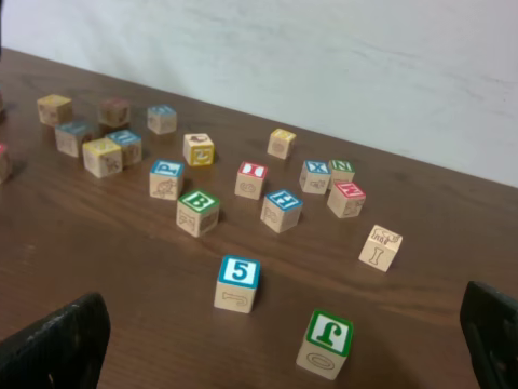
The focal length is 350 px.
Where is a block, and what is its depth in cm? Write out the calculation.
Pixel: (324, 351)
Endpoints: (305, 336), (348, 353)
Size in the image = √((348 - 305)² + (353 - 336)²) = 46 px
Actual size ≈ 3.1 cm
Distance = focal length · actual size / size in the image = 350 · 3.1 / 46 = 23.6 cm
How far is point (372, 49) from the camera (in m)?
0.524
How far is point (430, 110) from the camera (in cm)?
54.9
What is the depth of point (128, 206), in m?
0.356
